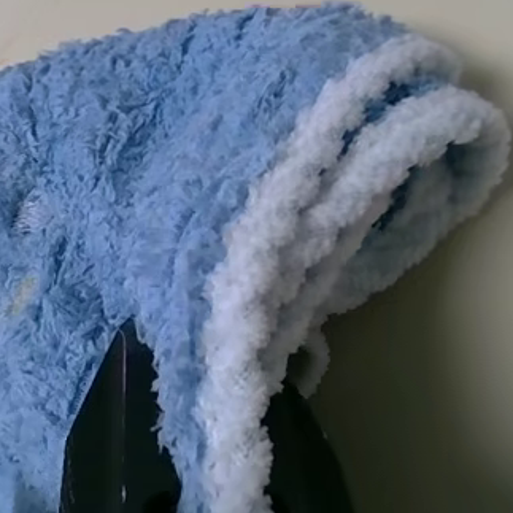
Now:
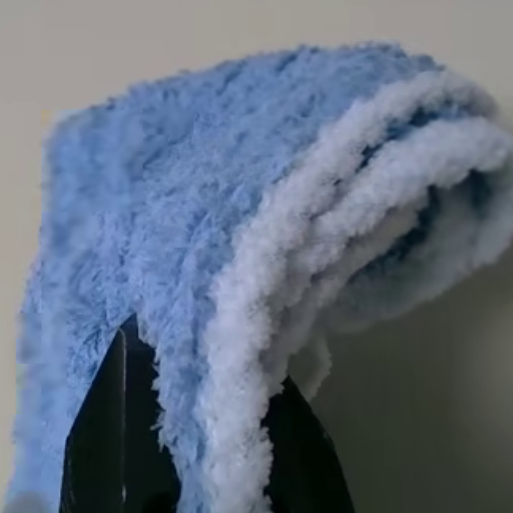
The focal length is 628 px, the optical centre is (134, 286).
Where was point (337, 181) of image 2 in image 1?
moved
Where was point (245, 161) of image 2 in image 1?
moved
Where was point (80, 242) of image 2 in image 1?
moved
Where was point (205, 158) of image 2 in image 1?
moved
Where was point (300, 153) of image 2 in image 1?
moved
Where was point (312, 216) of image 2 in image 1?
moved
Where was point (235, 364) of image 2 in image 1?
moved
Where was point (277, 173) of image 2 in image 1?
moved
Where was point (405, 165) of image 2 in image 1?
moved
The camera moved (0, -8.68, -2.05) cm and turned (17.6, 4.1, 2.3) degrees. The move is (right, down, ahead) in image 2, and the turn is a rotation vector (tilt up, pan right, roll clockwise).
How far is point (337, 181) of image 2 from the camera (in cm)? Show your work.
Match in image 1: it moved, so can't triangulate
Depth ~ 8.7 cm
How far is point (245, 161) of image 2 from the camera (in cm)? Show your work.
Match in image 1: it moved, so can't triangulate
Depth ~ 9.5 cm
